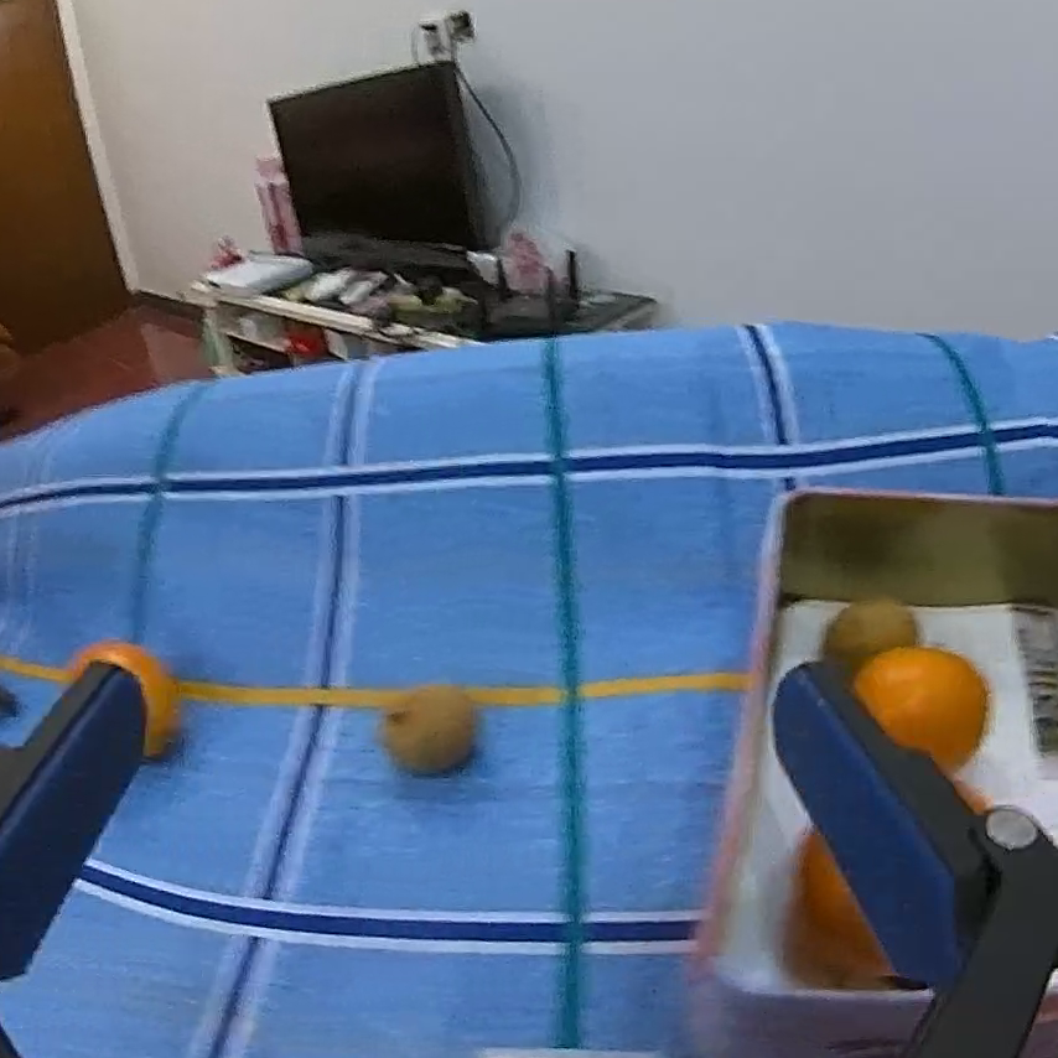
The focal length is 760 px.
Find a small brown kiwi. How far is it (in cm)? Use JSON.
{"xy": [432, 721], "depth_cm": 19.5}
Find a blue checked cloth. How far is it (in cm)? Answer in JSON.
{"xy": [262, 1001], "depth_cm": 14.0}
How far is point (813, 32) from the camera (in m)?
1.023
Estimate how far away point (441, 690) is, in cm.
20.2
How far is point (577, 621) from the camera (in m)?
0.236
